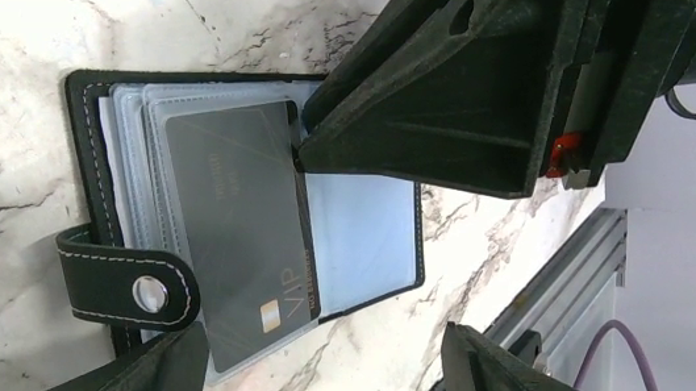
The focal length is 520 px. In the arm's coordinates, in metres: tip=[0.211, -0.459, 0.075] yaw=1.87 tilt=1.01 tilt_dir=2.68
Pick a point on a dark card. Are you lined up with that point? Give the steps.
Dark card: at (241, 188)
Where the gripper would land, going straight down: (232, 307)
Error right in the image ≈ 0.004 m
Error up in the image ≈ 0.041 m
Image right, in the arm's axes = (cos(yaw), sin(yaw)) = (cos(1.87), sin(1.87)) = (-0.295, 0.956)
Image up, in the arm's axes = (-sin(yaw), cos(yaw)) = (-0.956, -0.295)
Move = error right * image right + error up * image up = 0.004 * (-0.295, 0.956) + 0.041 * (-0.956, -0.295) = (-0.040, -0.008) m
Target = tip + move = (0.211, -0.459) + (-0.040, -0.008) = (0.171, -0.467) m
Distance to move = sqrt((-0.040)^2 + (-0.008)^2) = 0.041 m
Lined up (within 0.02 m)? 0.041 >= 0.02, so no
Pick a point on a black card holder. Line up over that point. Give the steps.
Black card holder: at (100, 267)
Where the gripper would land, going straight down: (232, 307)
Error right in the image ≈ -0.047 m
Error up in the image ≈ 0.023 m
Image right, in the arm's axes = (cos(yaw), sin(yaw)) = (cos(1.87), sin(1.87)) = (-0.295, 0.956)
Image up, in the arm's axes = (-sin(yaw), cos(yaw)) = (-0.956, -0.295)
Move = error right * image right + error up * image up = -0.047 * (-0.295, 0.956) + 0.023 * (-0.956, -0.295) = (-0.008, -0.052) m
Target = tip + move = (0.211, -0.459) + (-0.008, -0.052) = (0.203, -0.511) m
Distance to move = sqrt((-0.008)^2 + (-0.052)^2) = 0.053 m
Lined up to begin with (within 0.02 m)? 0.053 >= 0.02, so no
